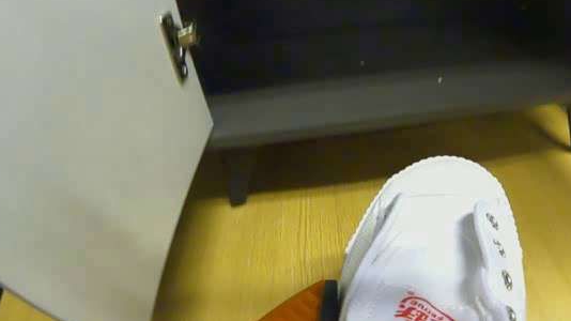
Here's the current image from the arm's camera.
Tell me if point (133, 142) is nearer to the camera than 10 cm. Return a boolean. -> False
The white shoe at (432, 265) — depth (cm)? Digits only. -> 11.4
Would you say point (287, 231) sits under 67 cm away from the camera? Return a boolean. -> True
Camera-to-point (334, 250) range (cm)? Digits only. -> 33.3
distance camera point (160, 11)
(in cm) Digits only. -> 22.0
